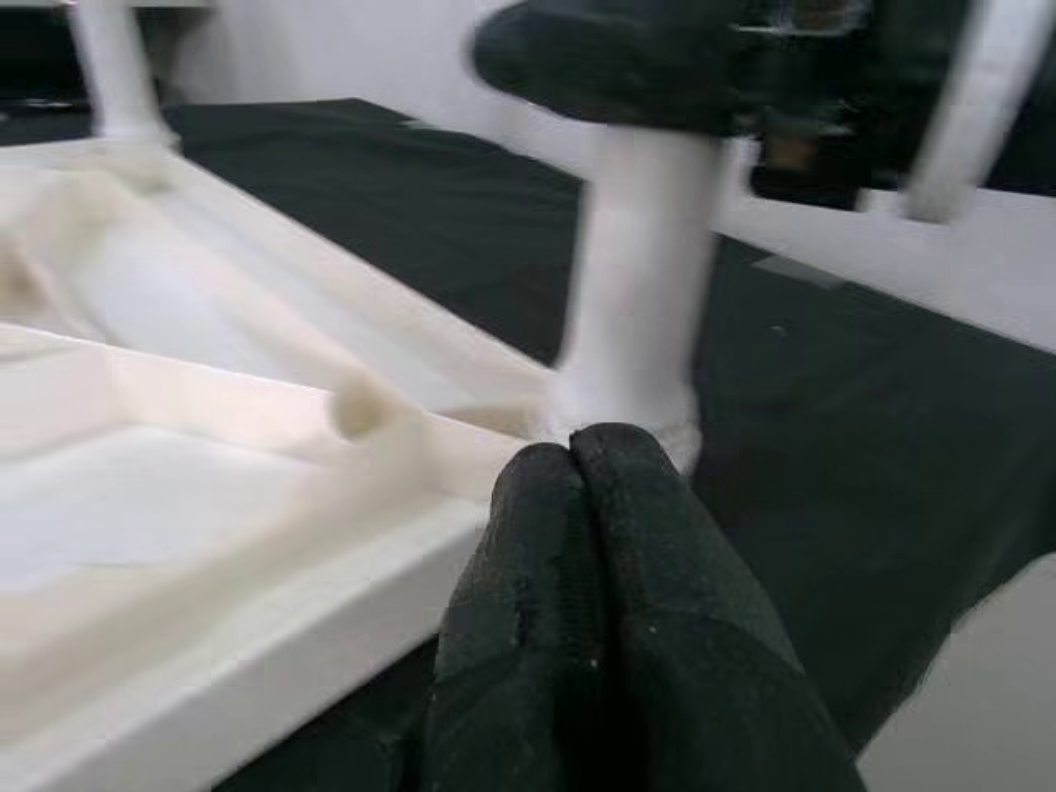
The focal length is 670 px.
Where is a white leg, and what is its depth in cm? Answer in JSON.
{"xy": [647, 238], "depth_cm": 18.0}
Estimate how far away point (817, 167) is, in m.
0.140
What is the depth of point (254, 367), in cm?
27.1
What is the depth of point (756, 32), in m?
0.131
